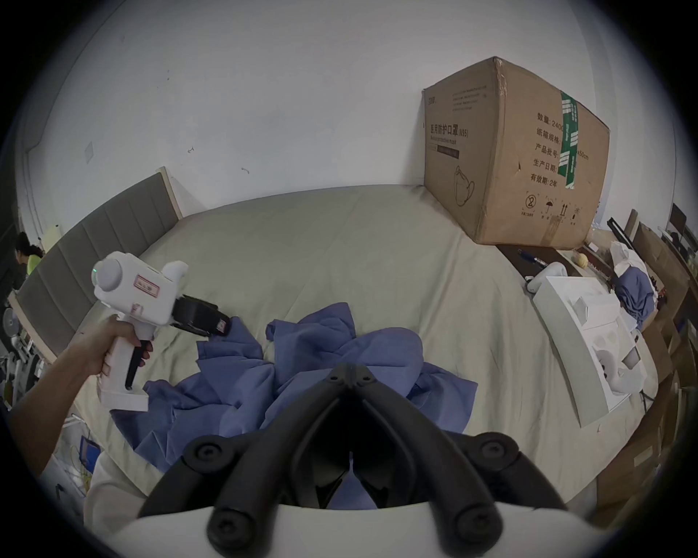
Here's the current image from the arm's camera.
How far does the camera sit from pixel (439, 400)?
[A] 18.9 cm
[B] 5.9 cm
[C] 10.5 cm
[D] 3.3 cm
A
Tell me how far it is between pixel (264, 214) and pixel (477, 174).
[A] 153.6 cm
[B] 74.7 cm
B
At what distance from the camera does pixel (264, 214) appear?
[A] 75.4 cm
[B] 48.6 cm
A
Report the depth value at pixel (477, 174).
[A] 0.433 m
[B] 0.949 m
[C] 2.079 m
A
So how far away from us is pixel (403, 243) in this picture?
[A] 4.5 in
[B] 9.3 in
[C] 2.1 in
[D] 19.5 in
D
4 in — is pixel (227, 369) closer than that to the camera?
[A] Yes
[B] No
B
